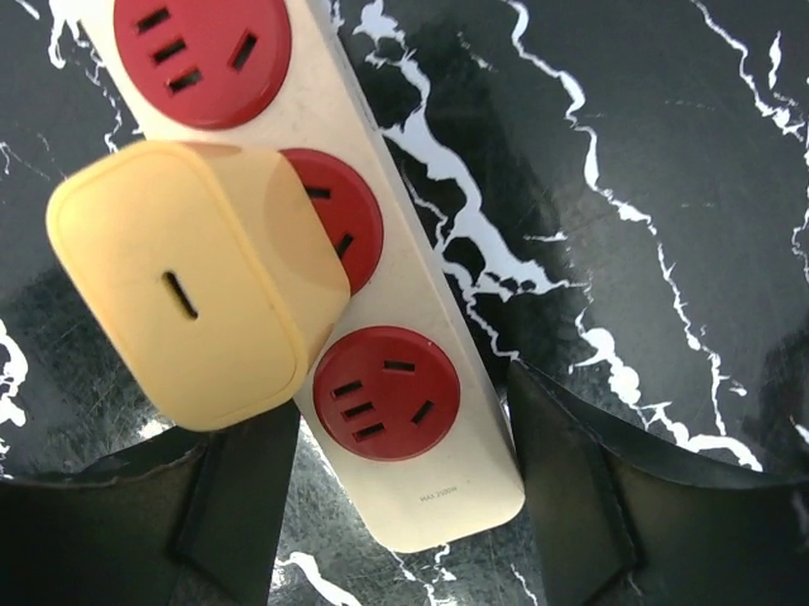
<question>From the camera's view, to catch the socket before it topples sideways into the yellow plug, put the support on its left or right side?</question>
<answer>Left.</answer>
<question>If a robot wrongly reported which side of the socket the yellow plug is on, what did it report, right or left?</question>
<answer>Right.</answer>
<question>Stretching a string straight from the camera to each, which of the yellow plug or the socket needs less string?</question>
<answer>The yellow plug.</answer>
